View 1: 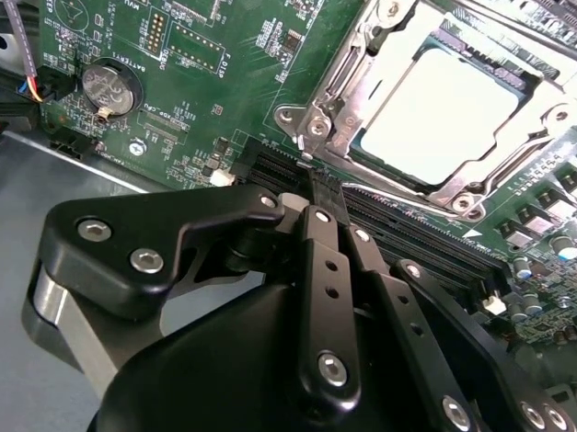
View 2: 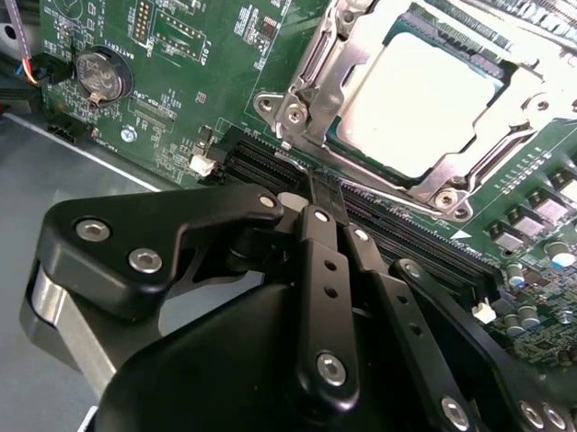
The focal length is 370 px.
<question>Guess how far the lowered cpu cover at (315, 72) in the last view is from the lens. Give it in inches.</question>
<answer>5.0 inches.</answer>
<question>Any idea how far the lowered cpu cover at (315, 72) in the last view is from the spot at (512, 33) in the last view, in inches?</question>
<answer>2.4 inches.</answer>
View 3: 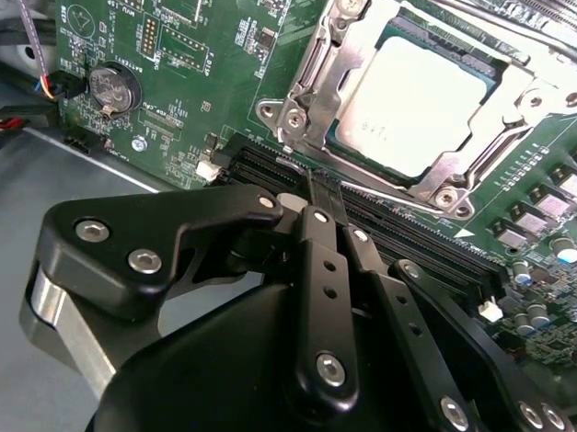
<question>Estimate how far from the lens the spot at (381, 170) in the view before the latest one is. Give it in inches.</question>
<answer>5.7 inches.</answer>
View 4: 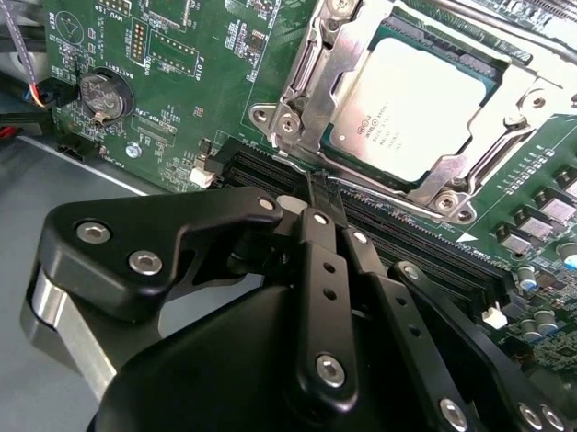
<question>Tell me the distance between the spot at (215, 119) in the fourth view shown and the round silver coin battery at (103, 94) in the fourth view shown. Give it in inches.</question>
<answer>1.9 inches.</answer>
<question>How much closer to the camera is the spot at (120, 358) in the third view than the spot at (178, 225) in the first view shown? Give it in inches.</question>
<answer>0.8 inches.</answer>
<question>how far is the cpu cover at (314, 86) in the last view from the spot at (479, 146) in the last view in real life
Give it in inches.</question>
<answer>2.4 inches.</answer>
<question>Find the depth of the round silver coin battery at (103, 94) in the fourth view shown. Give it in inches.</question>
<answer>6.0 inches.</answer>
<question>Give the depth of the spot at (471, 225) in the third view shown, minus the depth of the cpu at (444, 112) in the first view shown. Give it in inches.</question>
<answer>1.4 inches.</answer>
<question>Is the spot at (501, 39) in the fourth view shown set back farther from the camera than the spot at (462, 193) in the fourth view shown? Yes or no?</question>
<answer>No.</answer>
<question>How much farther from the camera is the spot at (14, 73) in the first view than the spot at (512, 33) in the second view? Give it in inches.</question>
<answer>2.1 inches.</answer>
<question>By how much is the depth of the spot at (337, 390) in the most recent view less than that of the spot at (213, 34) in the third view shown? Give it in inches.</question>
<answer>3.0 inches.</answer>
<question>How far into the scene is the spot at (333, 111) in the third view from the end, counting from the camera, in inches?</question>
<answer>5.2 inches.</answer>
